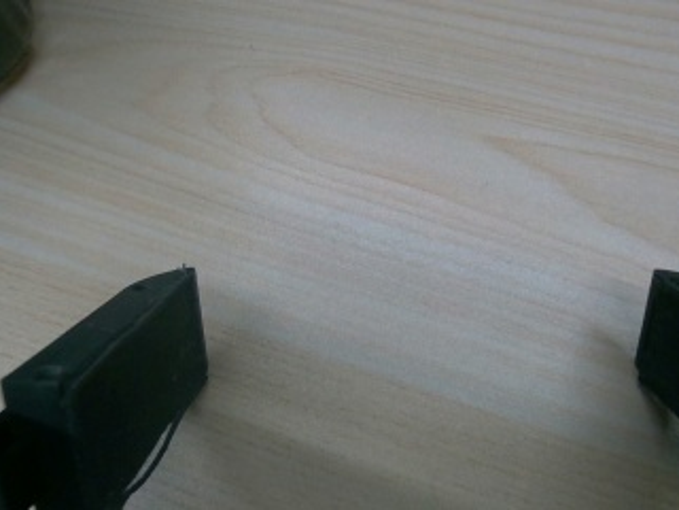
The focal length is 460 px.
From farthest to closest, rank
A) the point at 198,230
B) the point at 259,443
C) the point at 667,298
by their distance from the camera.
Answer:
the point at 198,230 → the point at 259,443 → the point at 667,298

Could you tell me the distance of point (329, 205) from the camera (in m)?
0.12

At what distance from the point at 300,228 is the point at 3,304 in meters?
0.07

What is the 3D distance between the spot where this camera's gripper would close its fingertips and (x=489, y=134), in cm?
4.8

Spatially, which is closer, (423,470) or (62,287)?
(423,470)

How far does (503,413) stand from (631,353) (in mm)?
32

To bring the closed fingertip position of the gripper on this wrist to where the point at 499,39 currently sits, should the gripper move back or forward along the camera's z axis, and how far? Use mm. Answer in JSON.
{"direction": "forward", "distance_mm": 31}

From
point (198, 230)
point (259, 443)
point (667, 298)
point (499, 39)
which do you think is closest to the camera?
point (667, 298)

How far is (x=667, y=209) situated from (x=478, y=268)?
5.3 centimetres

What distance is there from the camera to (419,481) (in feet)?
0.29

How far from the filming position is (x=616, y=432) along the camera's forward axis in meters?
0.09

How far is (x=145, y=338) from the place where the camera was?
0.07m

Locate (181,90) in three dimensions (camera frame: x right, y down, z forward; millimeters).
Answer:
(-46, -49, 141)

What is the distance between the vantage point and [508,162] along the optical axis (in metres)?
0.12

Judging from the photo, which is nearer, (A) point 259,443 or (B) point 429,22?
(A) point 259,443

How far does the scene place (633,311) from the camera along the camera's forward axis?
99 mm

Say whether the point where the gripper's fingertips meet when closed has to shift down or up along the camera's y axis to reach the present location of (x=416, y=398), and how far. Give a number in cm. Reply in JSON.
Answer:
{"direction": "down", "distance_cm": 2.3}

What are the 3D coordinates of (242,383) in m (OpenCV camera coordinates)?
(-0.020, 0.027, 0.099)

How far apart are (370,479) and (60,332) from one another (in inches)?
2.95

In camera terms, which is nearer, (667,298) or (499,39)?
(667,298)

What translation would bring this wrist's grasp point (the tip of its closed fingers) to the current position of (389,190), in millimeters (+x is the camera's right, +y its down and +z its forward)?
(-6, -23, 7)

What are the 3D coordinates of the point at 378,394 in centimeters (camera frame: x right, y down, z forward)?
(0.8, 2.9, 9.5)

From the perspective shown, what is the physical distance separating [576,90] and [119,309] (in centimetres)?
13.1

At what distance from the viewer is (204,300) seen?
0.11 m

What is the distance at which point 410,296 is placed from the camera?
0.10m

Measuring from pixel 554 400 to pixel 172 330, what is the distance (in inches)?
2.94

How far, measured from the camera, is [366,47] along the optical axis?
14.4cm
